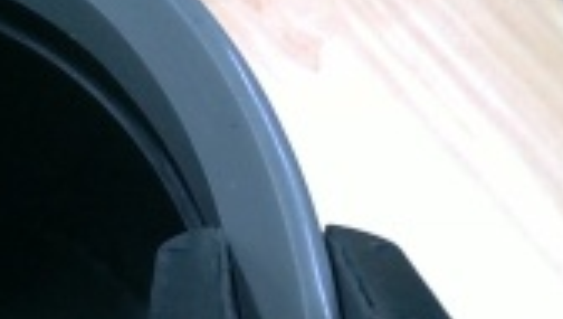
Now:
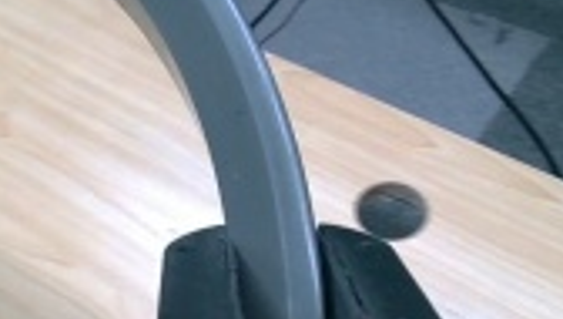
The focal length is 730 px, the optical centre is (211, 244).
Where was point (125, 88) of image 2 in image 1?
[475, 68]
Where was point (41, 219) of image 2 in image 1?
[330, 193]
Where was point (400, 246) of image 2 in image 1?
out of view
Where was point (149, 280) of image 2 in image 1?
out of view
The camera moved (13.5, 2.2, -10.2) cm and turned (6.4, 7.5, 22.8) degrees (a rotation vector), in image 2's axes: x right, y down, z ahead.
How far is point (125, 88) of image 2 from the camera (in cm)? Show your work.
Match in image 1: (475, 68)
Lens distortion: small
With the camera's turn undone = (475, 68) rotated by (-6.4, -7.5, -22.8) degrees = (301, 90)
Disparity in x = 301 - 125 = 176 px
Pixels from centre = 301 - 211 = 90 px
Depth = (focal length * move right - pixels from centre * move ahead) / disparity = (730 * 13.5 - 90 * (-10.2)) / 176 = (9855 - (-918)) / 176 = 10773 / 176 = 61.2 cm
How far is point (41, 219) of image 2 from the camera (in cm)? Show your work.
Match in image 1: (330, 193)
Lens distortion: small
With the camera's turn undone = (330, 193) rotated by (-6.4, -7.5, -22.8) degrees = (223, 250)
Disparity in x = 223 - 41 = 182 px
Pixels from centre = 223 - 211 = 12 px
Depth = (focal length * move right - pixels from centre * move ahead) / disparity = (730 * 13.5 - 12 * (-10.2)) / 182 = (9855 - (-122.4)) / 182 = 9977.4 / 182 = 54.8 cm
